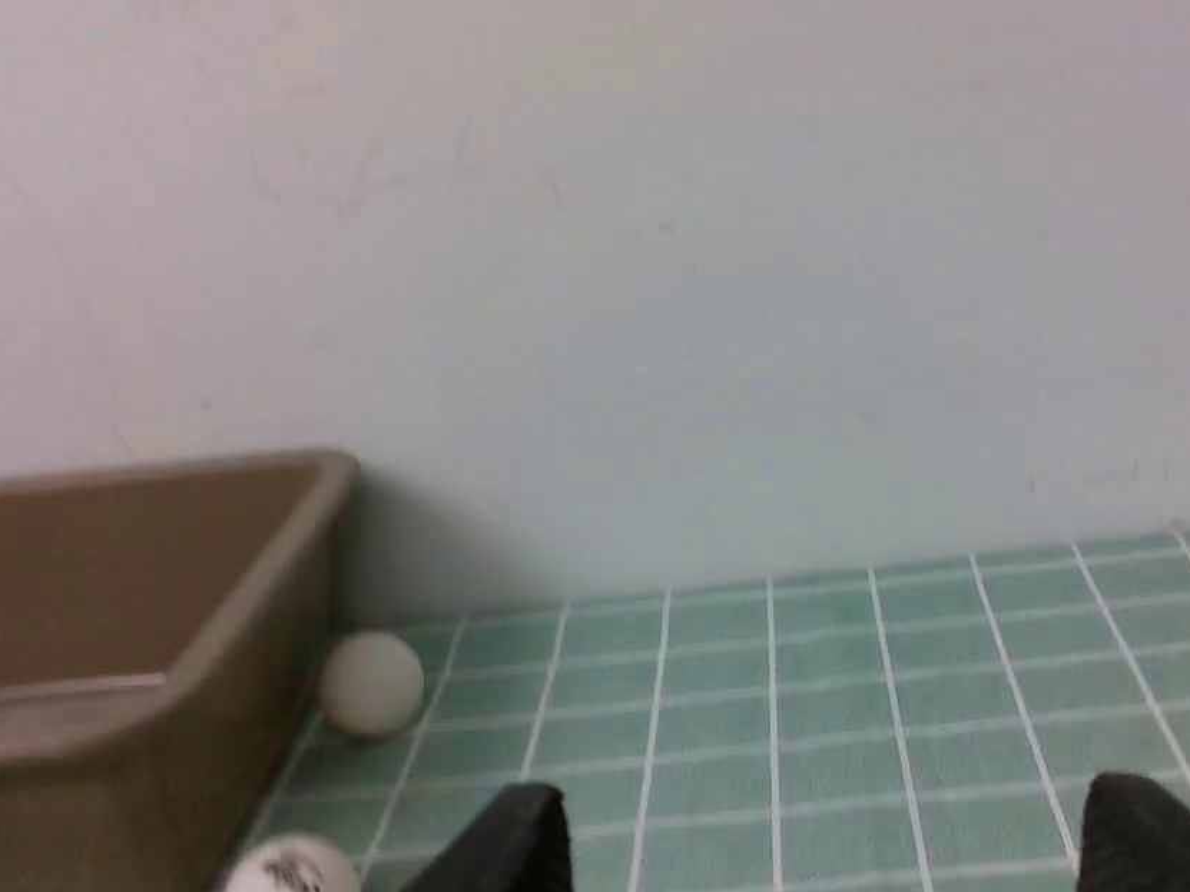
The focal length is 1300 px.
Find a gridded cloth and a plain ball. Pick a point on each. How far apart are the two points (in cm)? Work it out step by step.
Gridded cloth: pixel (824, 739), depth ≈ 49.2 cm
Plain ball: pixel (371, 682), depth ≈ 51.3 cm
Gap in the image plane ≈ 17.9 cm
Depth gap = 51.3 - 49.2 = 2.1 cm
Total distance = √(gap in the image plane² + depth gap²) = √(17.9² + 2.1²) = 18.0 cm
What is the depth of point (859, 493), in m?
0.60
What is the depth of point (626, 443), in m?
0.58
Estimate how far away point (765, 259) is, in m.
0.55
